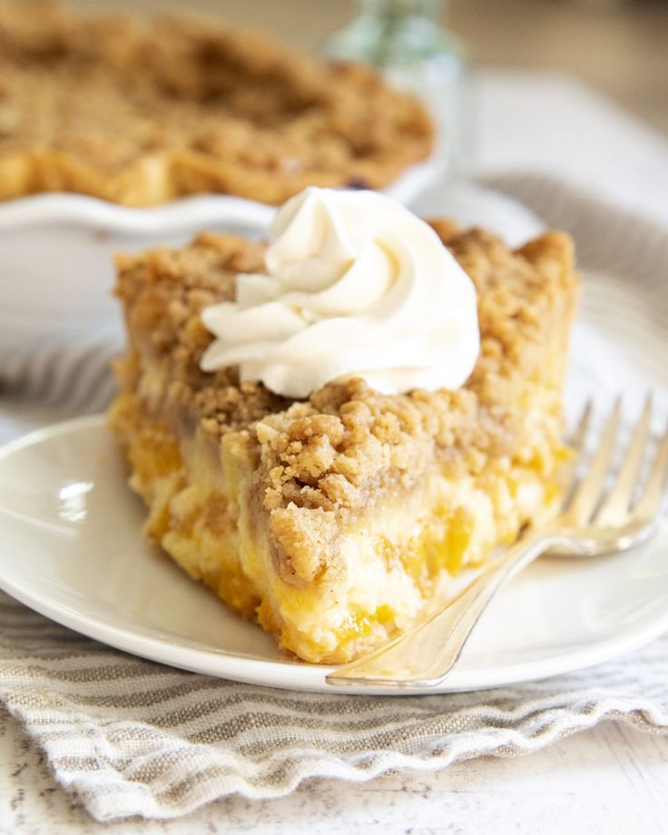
Compute the depth of the whipped cream dollop in camera coordinates. Roughly is fine. Don't use digits. thirty-eight centimetres
50 centimetres — is the slice of crumb pie located at 343,411 closer than that to the camera? Write 1 for yes and 0 for no. 1
What's the camera depth reading for the fork handle? Roughly is fine. Don't use digits. thirty-five centimetres
Given the spot at pixel 639,611 and the spot at pixel 29,361, return the one farther from the camera. the spot at pixel 29,361
